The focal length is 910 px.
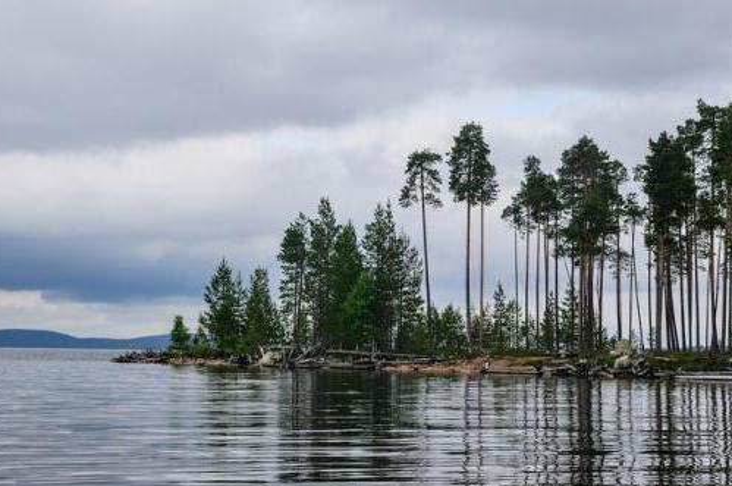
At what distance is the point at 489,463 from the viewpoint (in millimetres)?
21663

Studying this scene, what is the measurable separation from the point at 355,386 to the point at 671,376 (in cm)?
3138

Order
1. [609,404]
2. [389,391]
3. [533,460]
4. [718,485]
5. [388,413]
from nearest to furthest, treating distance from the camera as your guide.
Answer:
[718,485]
[533,460]
[388,413]
[609,404]
[389,391]

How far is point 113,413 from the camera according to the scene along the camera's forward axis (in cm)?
3822

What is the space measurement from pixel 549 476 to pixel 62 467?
10812 mm

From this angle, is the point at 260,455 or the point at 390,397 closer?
the point at 260,455

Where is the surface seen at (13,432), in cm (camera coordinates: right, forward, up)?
(-1144, 2907, -617)

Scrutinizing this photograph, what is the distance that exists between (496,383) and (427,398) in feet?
72.1

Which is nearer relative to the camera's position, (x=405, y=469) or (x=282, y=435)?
(x=405, y=469)

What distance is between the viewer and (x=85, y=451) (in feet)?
78.0

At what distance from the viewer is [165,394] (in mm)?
55240

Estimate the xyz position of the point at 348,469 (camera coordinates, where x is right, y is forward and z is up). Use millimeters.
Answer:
(-405, 20489, -5066)

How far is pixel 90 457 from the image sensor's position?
22.4 metres

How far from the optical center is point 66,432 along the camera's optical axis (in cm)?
2921

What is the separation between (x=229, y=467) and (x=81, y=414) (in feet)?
62.5

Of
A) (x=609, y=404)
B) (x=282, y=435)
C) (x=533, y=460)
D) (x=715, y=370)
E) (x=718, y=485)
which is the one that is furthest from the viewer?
(x=715, y=370)

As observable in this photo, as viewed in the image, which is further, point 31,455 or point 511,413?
point 511,413

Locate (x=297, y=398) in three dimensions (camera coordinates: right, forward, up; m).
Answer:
(-3.78, 49.62, -8.50)

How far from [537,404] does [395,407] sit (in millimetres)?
7725

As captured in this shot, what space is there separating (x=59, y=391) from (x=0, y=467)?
4079cm

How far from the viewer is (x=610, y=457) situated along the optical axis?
911 inches

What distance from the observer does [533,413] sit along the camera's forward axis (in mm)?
39065

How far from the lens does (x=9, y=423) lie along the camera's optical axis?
32594 millimetres
